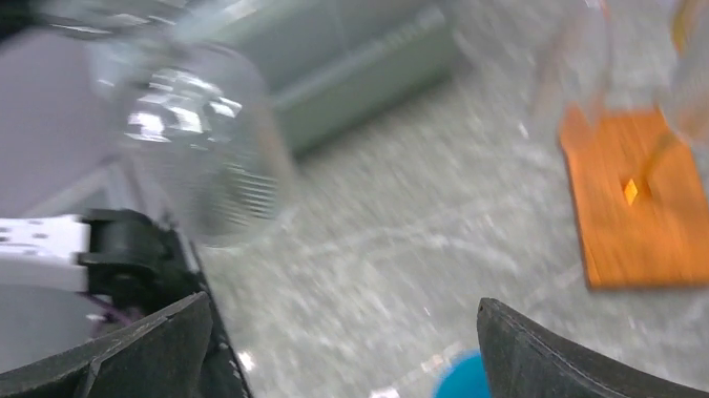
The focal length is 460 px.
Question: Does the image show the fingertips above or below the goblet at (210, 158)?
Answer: below

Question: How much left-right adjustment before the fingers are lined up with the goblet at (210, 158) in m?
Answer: left by 0.054 m

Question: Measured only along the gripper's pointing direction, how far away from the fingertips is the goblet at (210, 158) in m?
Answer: 0.064 m

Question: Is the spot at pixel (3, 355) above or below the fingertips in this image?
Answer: below

